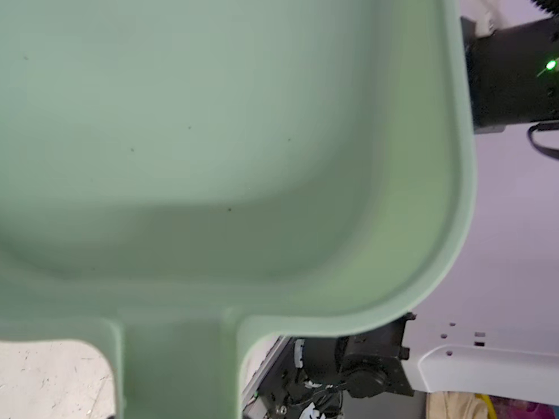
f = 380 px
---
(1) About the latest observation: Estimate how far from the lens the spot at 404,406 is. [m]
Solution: 0.750
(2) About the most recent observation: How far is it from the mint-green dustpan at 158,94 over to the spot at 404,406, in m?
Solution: 0.778
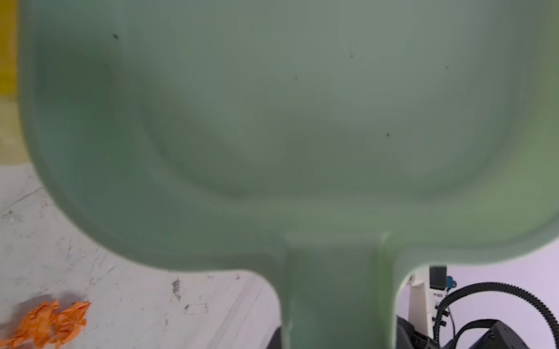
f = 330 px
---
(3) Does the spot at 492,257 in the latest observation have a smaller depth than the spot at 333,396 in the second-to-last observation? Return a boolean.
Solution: true
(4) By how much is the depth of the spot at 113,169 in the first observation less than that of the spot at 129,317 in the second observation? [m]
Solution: 0.329
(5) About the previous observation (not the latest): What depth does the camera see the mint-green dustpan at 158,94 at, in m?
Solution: 0.104
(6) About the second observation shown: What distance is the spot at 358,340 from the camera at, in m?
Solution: 0.072
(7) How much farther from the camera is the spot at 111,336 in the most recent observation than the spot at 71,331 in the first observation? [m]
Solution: 0.340
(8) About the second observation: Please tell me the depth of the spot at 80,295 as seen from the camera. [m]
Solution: 0.383
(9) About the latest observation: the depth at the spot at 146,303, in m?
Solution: 0.452
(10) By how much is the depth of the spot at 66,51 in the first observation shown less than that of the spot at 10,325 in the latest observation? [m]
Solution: 0.233
